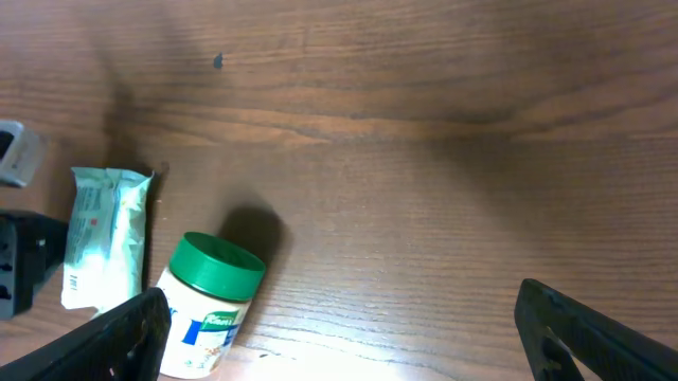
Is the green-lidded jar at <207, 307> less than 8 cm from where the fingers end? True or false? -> False
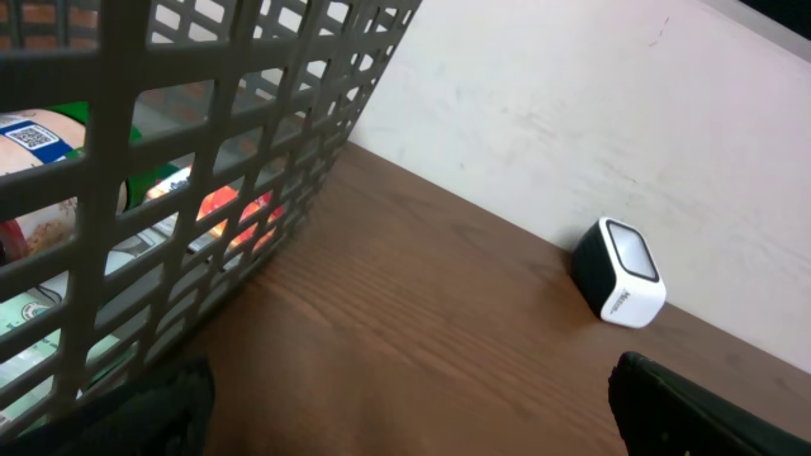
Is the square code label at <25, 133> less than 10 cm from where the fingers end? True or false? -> False
